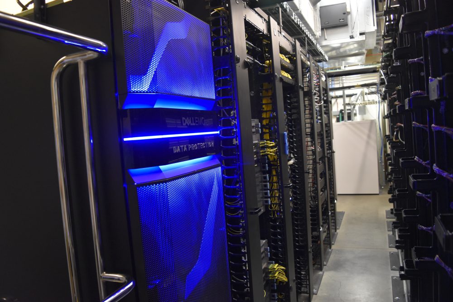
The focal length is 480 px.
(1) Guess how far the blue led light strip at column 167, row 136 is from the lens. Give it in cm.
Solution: Estimated at 267.7 centimetres.
